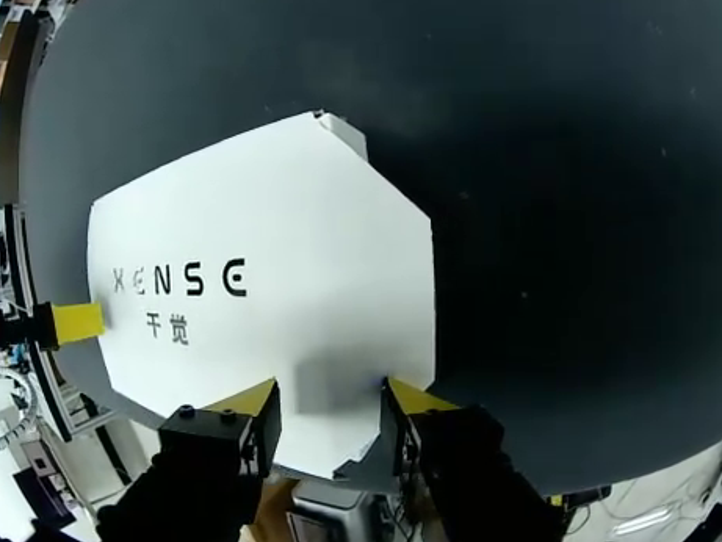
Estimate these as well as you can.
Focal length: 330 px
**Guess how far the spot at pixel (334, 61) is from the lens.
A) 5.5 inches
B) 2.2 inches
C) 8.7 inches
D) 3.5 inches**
A) 5.5 inches

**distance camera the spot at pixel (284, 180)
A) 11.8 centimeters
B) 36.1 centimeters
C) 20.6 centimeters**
A) 11.8 centimeters

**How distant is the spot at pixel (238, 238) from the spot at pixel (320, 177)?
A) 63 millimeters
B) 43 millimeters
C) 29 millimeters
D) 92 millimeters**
B) 43 millimeters

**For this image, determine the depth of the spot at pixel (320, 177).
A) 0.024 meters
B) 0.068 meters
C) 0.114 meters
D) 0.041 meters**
C) 0.114 meters

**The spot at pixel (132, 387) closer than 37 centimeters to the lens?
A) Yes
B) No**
A) Yes

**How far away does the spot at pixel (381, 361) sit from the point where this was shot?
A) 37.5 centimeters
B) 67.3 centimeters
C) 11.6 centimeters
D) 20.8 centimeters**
C) 11.6 centimeters

